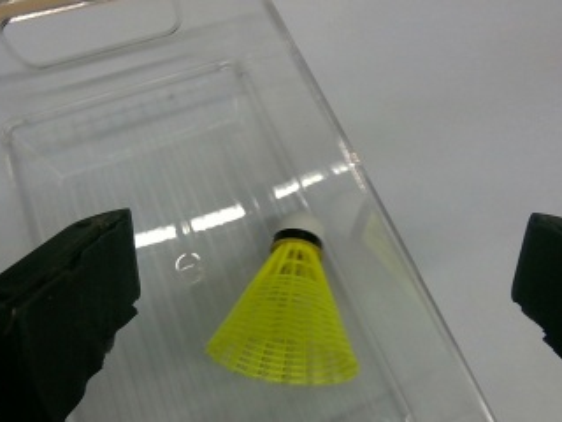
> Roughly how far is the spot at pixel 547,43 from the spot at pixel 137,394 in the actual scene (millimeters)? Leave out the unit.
360
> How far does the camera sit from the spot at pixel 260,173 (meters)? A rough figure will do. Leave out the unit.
0.23
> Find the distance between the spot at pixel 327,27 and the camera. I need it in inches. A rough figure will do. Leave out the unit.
11
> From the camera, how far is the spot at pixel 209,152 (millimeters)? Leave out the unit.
235
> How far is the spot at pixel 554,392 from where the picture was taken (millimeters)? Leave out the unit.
199
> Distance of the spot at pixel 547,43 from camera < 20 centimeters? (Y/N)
N.
